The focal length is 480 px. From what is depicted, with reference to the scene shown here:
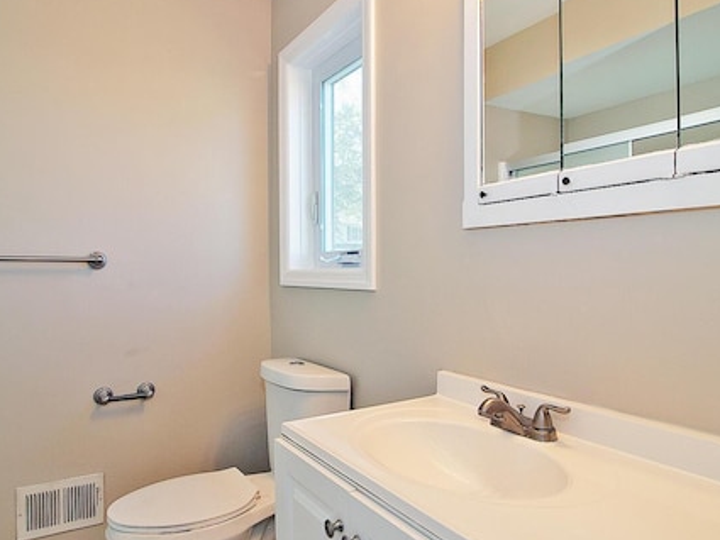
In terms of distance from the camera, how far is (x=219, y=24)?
6.48 feet

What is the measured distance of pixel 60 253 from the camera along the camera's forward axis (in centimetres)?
163

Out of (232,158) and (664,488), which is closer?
(664,488)

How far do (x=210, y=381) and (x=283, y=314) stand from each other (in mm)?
414

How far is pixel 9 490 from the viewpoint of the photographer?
153cm

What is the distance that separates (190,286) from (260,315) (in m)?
0.33

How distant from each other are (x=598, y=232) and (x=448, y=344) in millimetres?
451

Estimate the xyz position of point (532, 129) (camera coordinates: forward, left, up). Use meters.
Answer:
(1.05, -0.36, 0.30)

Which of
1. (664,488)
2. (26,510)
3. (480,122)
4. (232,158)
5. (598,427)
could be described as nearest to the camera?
(664,488)

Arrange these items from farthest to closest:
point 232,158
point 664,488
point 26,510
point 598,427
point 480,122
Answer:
point 232,158 > point 26,510 > point 480,122 > point 598,427 > point 664,488

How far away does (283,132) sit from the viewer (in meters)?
1.95

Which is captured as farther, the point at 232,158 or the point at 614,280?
the point at 232,158

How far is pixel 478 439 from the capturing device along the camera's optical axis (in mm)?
988

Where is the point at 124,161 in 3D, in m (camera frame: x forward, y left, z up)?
(1.75, 0.90, 0.41)

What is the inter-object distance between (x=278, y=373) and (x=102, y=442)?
2.50 ft

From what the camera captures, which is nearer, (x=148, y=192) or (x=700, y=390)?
(x=700, y=390)

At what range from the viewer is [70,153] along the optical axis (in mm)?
1654

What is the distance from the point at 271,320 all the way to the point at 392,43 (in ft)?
3.95

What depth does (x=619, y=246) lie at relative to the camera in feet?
2.93

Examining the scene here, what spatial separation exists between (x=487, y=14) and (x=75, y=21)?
1474mm

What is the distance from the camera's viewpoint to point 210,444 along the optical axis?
1.91 metres

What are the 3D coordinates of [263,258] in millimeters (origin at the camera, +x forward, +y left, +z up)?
(2073, 435, 50)

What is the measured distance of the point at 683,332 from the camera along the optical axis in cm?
81
